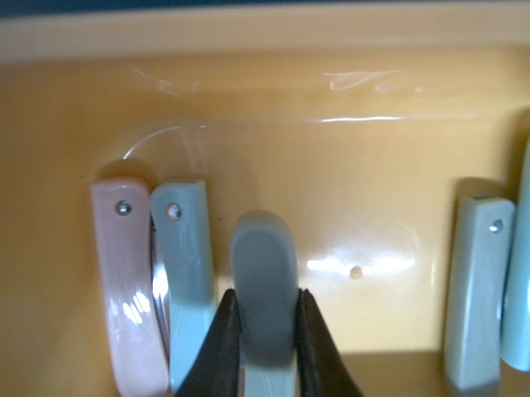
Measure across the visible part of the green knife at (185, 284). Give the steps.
True size ≈ 1.8 cm
Edges: (168, 286), (213, 281)
Size in pixels = √((213 - 168)² + (286 - 281)²) = 45 px
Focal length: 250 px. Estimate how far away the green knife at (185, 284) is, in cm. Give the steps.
Depth = focal length · true size / size in pixels = 250 · 1.8 / 45 = 10.0 cm
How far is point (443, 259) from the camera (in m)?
0.109
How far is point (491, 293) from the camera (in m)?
0.104
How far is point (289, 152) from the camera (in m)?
0.100
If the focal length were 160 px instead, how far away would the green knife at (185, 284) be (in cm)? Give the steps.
Depth = focal length · true size / size in pixels = 160 · 1.8 / 45 = 6.4 cm
